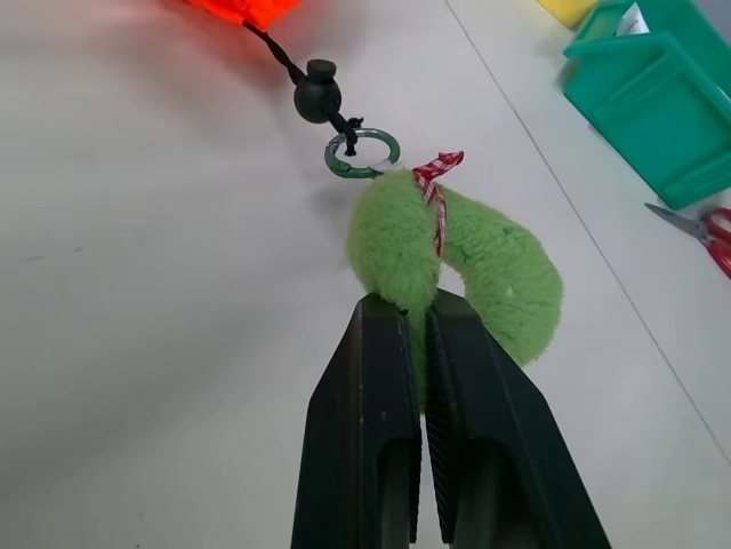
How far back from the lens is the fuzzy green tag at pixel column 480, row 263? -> I'd say 11 centimeters.
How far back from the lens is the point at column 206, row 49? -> I'd say 21 centimeters.
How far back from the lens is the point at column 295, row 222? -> I'd say 19 centimeters.
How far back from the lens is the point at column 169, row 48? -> I'd say 20 centimeters.
